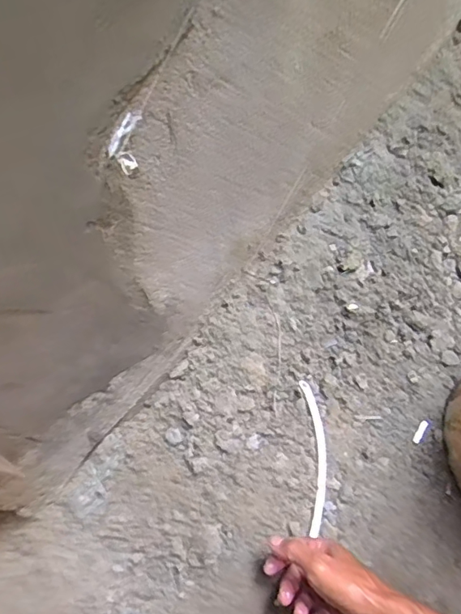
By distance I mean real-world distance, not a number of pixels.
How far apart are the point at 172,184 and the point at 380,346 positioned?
15.01 inches

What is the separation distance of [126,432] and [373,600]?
0.325m

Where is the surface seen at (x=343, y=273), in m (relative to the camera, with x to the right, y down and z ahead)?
(0.149, -0.044, 0.691)

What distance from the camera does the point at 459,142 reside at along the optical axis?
2.575ft

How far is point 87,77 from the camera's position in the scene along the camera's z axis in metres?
0.297

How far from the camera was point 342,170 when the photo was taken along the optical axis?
72.5cm

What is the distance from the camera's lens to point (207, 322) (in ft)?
2.156

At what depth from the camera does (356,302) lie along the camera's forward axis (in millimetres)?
680

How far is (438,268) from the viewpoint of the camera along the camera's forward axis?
0.717 metres

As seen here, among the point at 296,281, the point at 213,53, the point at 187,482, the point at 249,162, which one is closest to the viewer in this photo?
the point at 213,53

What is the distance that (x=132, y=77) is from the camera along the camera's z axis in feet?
1.070

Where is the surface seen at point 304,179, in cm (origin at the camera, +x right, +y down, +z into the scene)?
(9.3, -15.9, 65.8)

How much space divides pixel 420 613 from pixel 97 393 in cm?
37.2

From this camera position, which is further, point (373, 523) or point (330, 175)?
point (330, 175)

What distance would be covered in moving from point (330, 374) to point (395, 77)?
0.434 m

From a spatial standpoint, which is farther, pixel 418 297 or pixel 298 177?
pixel 418 297

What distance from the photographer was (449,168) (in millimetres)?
753

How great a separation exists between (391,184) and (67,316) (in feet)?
1.667

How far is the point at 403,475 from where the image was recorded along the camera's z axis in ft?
2.141

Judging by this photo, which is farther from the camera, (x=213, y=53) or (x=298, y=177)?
(x=298, y=177)

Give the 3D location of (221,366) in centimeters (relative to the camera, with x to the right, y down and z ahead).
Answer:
(-1.1, 7.4, 64.3)

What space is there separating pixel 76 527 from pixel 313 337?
35.4cm

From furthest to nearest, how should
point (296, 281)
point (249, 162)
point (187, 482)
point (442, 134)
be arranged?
1. point (442, 134)
2. point (296, 281)
3. point (187, 482)
4. point (249, 162)
